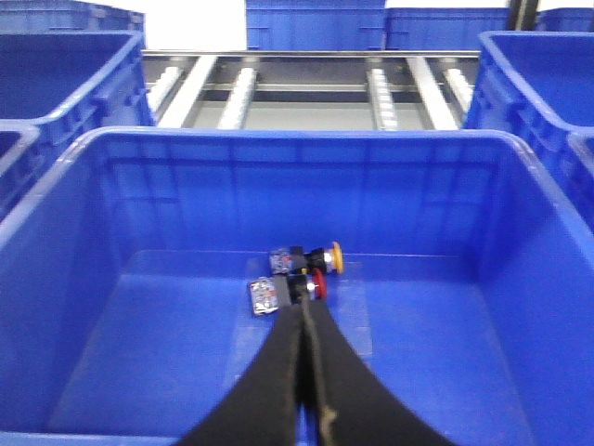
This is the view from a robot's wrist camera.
Operator: how far past the spot at pixel [492, 420] is the spot at pixel [361, 46], depth-wise
Robot: 39.7in behind.
Operator: Can you tell how far the spot at pixel [560, 209] is from the camera?
Robot: It's 13.9in away.
Operator: Find which of the spot at pixel [473, 170] and the spot at pixel [215, 243] lies farther from the camera.
Robot: The spot at pixel [215, 243] is deeper.
